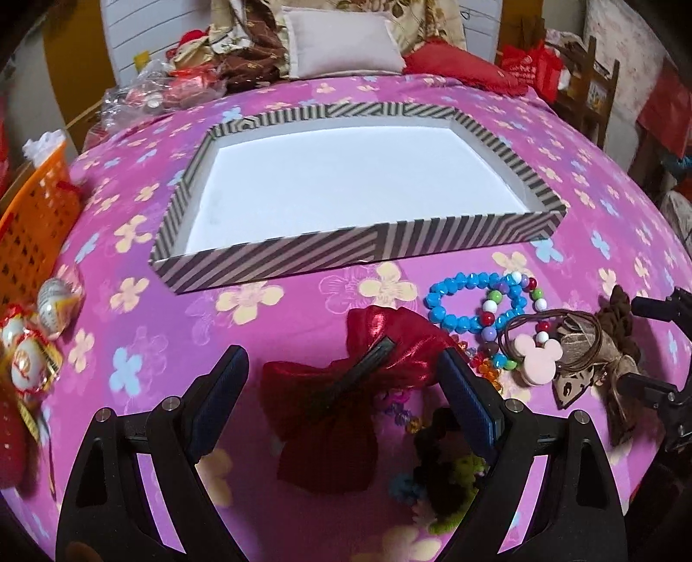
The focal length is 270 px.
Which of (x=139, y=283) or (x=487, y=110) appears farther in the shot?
(x=487, y=110)

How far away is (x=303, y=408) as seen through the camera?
0.361 ft

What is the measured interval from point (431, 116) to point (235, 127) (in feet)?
0.842

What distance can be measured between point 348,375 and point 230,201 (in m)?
0.189

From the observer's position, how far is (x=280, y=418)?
110 millimetres

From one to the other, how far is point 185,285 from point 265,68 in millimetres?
779

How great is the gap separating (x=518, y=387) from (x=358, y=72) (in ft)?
3.004

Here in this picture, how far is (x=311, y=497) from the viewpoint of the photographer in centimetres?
10.0

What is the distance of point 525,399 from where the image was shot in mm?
122

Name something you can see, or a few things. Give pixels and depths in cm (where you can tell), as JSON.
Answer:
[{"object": "multicolour bead bracelet", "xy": [519, 320]}, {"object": "orange basket", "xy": [34, 215]}, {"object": "red bow hair clip", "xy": [346, 389], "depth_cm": 11.3}, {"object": "pink mouse-shaped hair tie", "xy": [539, 356]}, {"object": "blue bead bracelet", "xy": [458, 302]}, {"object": "striped box", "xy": [268, 268], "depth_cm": 16.3}]

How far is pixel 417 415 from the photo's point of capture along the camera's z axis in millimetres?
124

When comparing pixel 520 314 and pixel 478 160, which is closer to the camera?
pixel 520 314

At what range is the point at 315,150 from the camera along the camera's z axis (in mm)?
264

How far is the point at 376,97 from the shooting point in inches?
14.56

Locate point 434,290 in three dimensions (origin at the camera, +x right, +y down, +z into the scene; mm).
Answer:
(58, 5, 161)

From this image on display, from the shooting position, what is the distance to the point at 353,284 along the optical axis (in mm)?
171

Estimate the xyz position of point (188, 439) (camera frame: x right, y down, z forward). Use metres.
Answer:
(-0.044, 0.045, 0.058)

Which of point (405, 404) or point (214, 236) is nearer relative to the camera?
point (405, 404)
